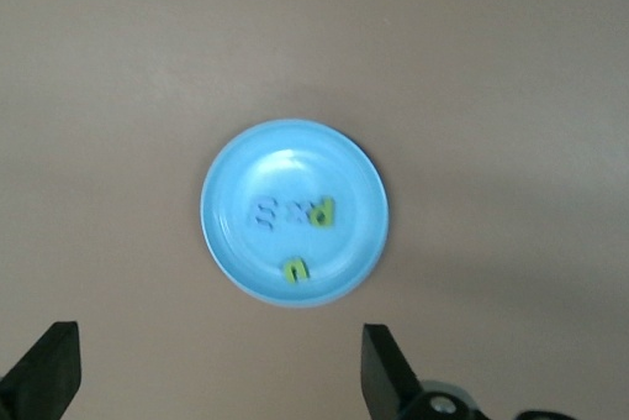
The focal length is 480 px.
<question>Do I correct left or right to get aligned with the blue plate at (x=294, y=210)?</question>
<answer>Right.</answer>
